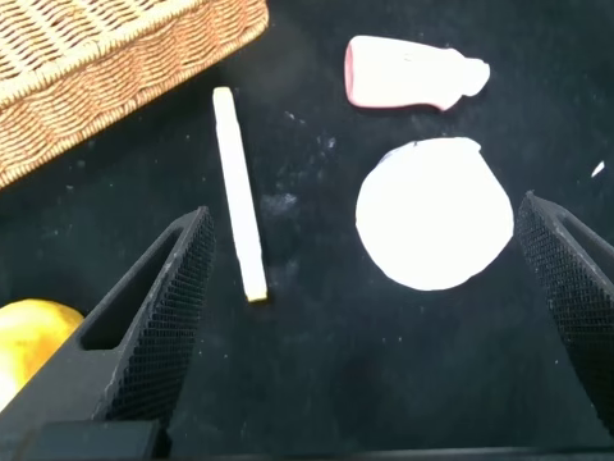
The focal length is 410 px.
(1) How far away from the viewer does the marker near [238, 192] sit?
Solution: 27.8 centimetres
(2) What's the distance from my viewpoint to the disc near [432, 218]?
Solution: 26.8 centimetres
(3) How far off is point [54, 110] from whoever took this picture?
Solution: 24.7 centimetres
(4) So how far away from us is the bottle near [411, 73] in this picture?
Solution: 30.7 centimetres
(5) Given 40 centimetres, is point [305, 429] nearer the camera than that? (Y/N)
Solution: Y
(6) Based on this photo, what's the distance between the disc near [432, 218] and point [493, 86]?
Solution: 16.3 centimetres
